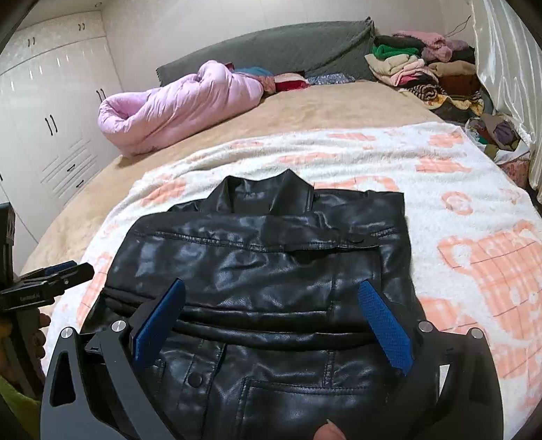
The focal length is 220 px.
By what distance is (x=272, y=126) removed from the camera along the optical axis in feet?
2.342

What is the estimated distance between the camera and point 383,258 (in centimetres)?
20.5

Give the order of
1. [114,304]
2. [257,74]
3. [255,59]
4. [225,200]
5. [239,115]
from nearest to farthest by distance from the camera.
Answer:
[114,304] → [225,200] → [239,115] → [257,74] → [255,59]

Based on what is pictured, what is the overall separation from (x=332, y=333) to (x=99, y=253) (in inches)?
19.45

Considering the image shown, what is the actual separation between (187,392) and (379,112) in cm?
91.3

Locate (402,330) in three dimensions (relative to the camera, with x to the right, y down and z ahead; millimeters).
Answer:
(52, 43, 64)

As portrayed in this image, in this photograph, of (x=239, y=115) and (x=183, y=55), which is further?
(x=183, y=55)

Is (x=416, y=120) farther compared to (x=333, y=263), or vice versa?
(x=416, y=120)

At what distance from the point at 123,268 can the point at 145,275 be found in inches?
2.03

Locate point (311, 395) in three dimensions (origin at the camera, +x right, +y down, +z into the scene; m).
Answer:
(0.034, 0.147, 0.133)

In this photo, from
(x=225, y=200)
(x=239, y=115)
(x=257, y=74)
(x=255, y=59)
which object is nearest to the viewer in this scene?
(x=225, y=200)

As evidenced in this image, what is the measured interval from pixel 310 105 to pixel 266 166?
0.627m

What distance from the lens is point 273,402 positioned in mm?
133

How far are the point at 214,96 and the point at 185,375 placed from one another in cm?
103.3

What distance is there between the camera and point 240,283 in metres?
0.221

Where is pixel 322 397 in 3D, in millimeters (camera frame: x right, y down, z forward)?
(43, 148, 130)

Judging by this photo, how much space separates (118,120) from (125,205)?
634 mm

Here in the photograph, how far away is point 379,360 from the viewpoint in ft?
0.461

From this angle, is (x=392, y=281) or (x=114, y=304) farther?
(x=114, y=304)

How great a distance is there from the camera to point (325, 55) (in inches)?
54.17

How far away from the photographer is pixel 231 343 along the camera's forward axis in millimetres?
189

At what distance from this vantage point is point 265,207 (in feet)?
1.064

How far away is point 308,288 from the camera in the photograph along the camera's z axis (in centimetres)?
19.1
